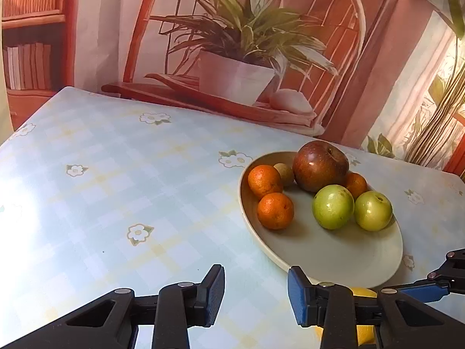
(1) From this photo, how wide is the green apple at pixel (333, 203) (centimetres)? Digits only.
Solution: 4.5
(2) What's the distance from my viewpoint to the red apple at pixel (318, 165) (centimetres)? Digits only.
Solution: 30.6
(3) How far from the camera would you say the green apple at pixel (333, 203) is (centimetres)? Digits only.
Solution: 27.9
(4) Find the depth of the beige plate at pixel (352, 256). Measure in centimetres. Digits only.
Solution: 28.8
